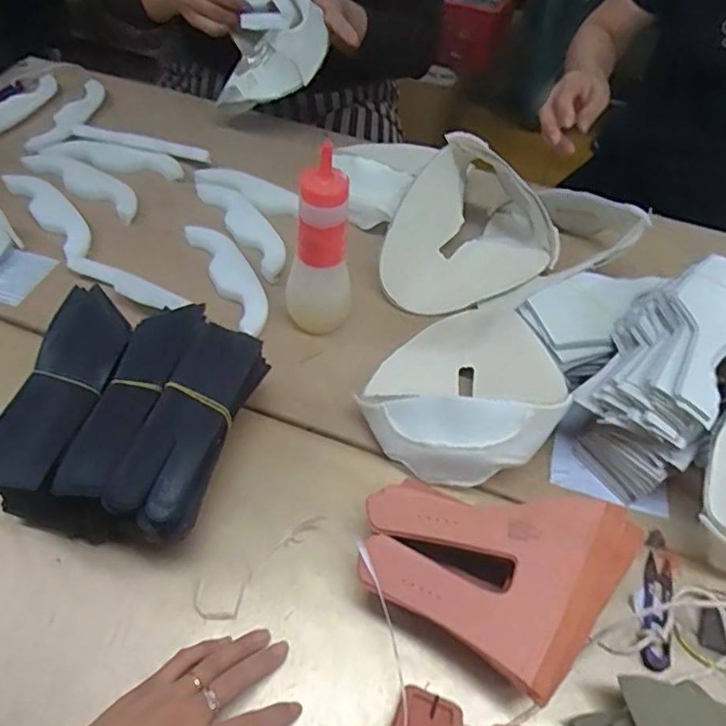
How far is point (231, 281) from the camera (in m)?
0.664
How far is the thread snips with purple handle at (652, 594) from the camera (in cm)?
47.0
